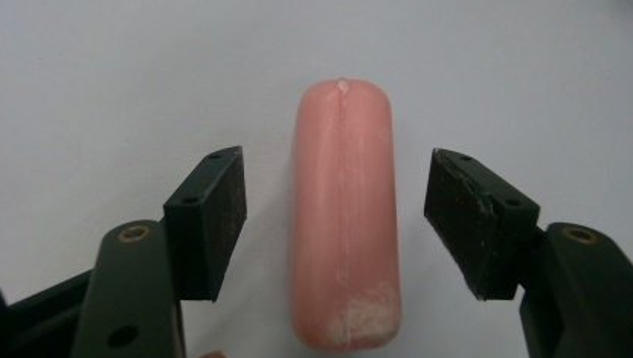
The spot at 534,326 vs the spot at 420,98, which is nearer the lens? spot at 534,326
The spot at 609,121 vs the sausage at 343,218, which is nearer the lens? sausage at 343,218
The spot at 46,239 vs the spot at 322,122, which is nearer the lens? spot at 322,122
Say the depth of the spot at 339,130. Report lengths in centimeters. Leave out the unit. 9.3
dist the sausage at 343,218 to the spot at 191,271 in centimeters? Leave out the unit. 3.9
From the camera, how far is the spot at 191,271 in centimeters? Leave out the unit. 7.6
